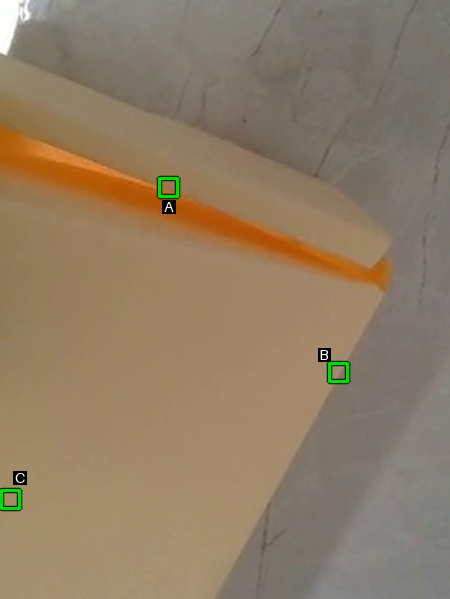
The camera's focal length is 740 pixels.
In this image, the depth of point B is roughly 149 mm.
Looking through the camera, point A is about 133 mm away.
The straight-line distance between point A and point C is 68 mm.
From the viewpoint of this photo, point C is 145 mm away.
